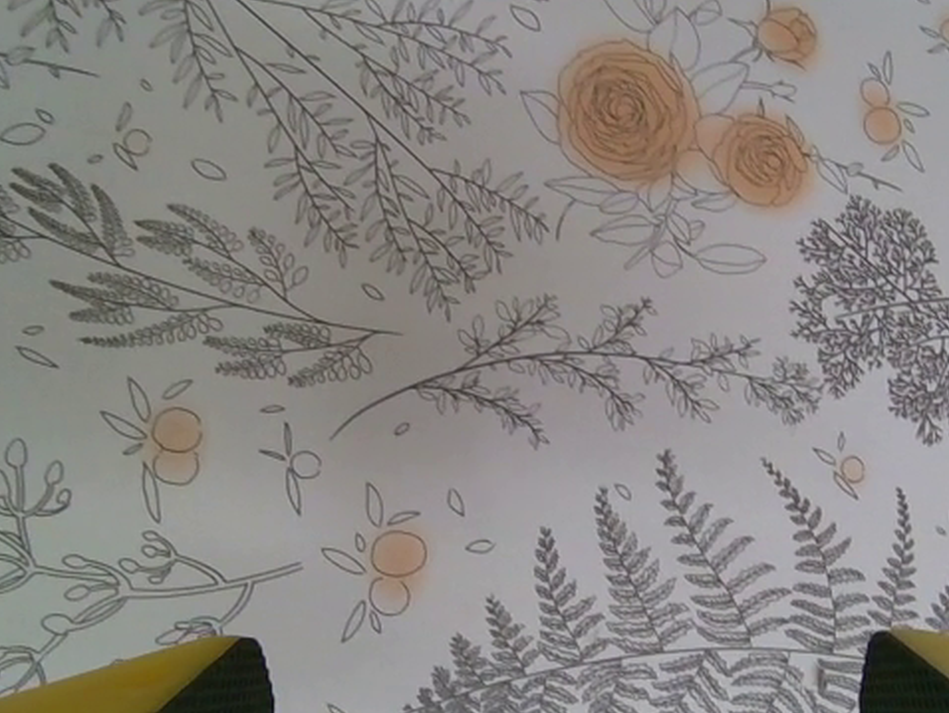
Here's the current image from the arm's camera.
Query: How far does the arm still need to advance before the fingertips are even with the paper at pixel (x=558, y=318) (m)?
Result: Along the gripper's pointing direction, the paper at pixel (x=558, y=318) lies ahead of the fingertips by 0.118 m.
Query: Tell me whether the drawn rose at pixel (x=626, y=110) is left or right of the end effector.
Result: To line up with the drawn rose at pixel (x=626, y=110), the gripper must shift right.
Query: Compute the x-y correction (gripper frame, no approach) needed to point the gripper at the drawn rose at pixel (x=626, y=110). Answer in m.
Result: The sideways and vertical offset from the gripper's axis to the drawn rose at pixel (x=626, y=110) is 0.018 m right and 0.047 m up.
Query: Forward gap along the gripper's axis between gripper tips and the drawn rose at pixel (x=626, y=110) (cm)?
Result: Ignoring sideways offset, the drawn rose at pixel (x=626, y=110) is ahead of the fingertips along the tool axis by 15.1 cm.
